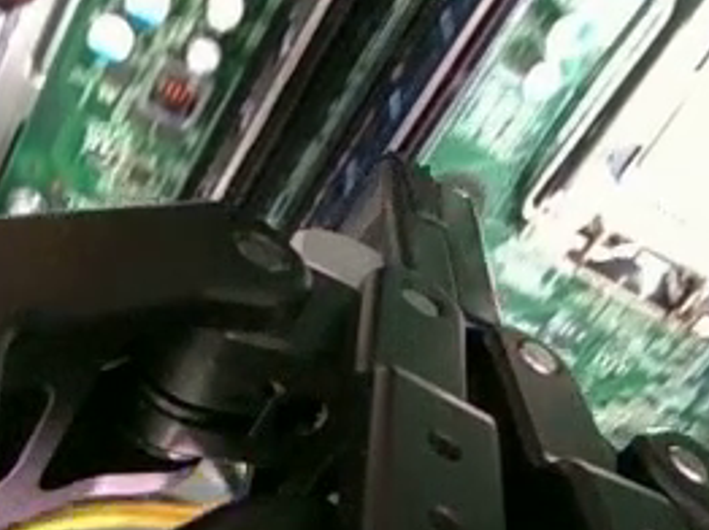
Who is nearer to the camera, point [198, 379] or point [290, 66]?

point [198, 379]

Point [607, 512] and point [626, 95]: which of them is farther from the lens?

point [626, 95]

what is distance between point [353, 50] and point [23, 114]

about 0.069 metres

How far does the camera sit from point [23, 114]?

about 0.212 metres

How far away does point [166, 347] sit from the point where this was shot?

about 0.109 metres

